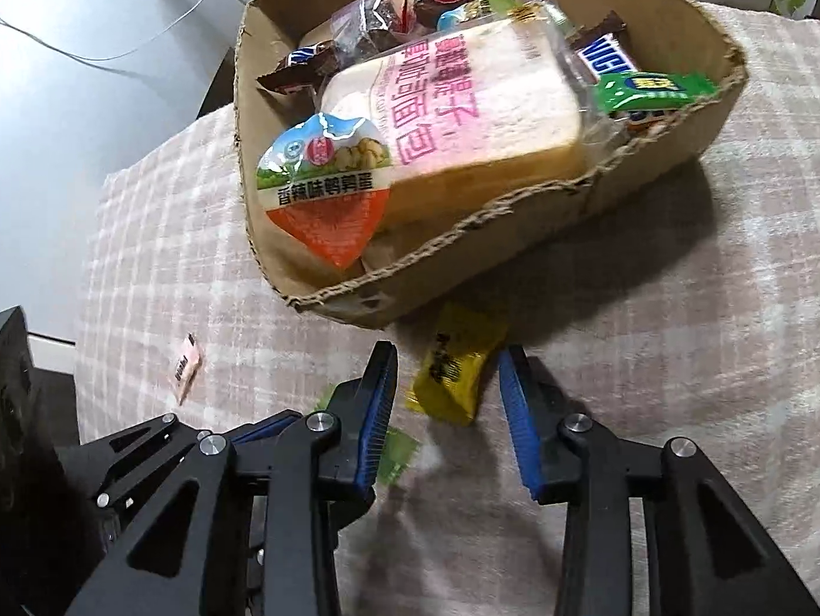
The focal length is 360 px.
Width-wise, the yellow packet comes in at 0.02 m.
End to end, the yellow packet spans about 0.04 m.
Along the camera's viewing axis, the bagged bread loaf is 0.11 m out.
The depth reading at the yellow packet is 0.13 m.
